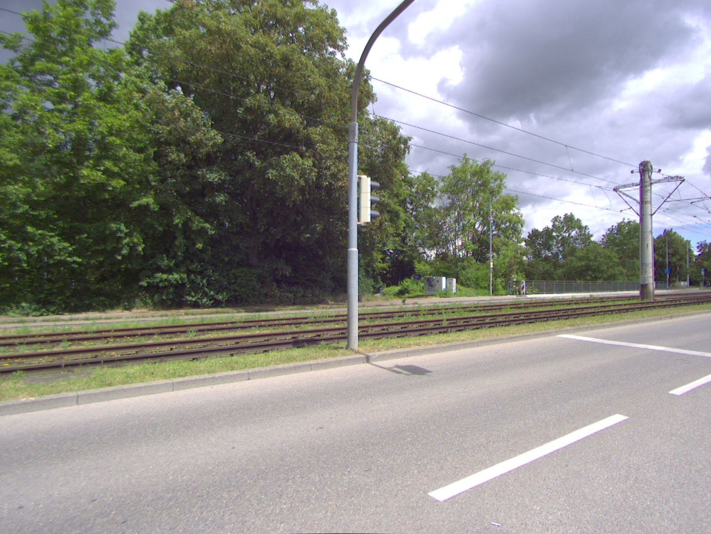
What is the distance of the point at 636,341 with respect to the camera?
9.53 metres

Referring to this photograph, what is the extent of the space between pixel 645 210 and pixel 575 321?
2063 centimetres

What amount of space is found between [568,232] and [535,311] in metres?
60.7

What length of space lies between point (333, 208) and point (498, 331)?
17.8 metres

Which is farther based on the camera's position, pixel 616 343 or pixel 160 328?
pixel 160 328

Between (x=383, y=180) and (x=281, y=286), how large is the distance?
347 inches

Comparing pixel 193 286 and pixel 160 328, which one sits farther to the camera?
pixel 193 286

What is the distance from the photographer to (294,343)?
8.50 meters

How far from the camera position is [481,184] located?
42076 millimetres

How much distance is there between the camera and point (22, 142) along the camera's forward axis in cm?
1931

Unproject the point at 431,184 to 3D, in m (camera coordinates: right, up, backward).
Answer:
(8.38, 8.75, -48.57)

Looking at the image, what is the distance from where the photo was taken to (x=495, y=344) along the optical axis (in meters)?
8.75

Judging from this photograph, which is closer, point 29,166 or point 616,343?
point 616,343

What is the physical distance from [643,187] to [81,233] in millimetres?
31678

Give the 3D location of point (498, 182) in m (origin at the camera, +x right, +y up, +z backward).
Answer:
(13.68, 7.72, -42.32)

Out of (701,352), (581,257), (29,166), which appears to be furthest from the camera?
(581,257)

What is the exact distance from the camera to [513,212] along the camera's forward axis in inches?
1732

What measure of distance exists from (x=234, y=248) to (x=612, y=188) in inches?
984

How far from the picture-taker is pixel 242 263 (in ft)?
76.0

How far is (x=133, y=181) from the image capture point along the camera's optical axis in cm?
2014

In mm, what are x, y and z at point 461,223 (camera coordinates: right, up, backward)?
(9452, 3713, -39307)

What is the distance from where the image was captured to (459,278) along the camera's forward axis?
38551 mm

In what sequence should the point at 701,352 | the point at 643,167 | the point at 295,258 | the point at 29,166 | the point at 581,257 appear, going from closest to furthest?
1. the point at 701,352
2. the point at 29,166
3. the point at 295,258
4. the point at 643,167
5. the point at 581,257
